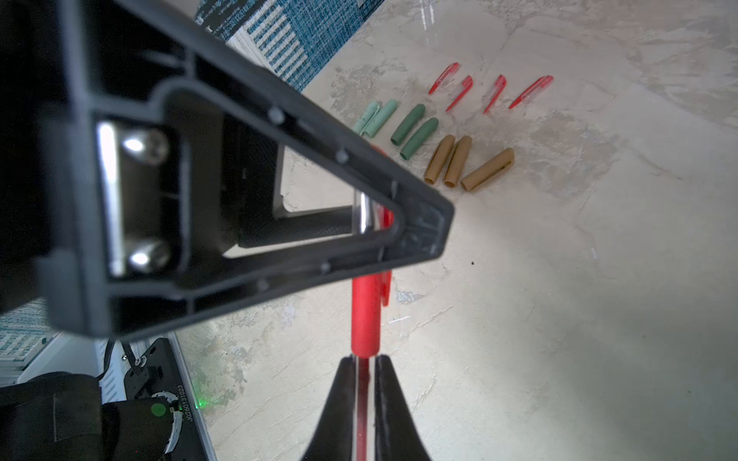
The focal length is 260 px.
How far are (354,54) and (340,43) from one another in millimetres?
123

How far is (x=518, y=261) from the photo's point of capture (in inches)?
9.17

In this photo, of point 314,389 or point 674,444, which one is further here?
point 314,389

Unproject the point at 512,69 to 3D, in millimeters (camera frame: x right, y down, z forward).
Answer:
(178, -177, 313)

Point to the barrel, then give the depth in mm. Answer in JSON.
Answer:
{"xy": [362, 398], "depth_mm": 85}

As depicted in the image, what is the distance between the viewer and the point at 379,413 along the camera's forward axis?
0.071 metres

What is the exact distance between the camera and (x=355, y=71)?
422mm

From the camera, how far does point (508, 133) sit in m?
0.283

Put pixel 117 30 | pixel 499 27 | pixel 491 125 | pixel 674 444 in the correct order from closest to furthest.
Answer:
pixel 117 30
pixel 674 444
pixel 491 125
pixel 499 27

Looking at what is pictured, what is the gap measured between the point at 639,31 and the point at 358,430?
429 mm

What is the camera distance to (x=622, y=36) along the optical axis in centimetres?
27.7

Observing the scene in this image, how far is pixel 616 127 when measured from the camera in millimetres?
245

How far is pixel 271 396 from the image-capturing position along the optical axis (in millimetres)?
270

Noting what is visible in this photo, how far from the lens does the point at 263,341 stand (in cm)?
29.7

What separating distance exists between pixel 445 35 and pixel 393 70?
86 millimetres

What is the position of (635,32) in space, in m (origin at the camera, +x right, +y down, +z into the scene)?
(0.285, -0.192, 0.274)

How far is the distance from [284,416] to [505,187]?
30.7 centimetres

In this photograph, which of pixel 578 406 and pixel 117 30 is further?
pixel 578 406
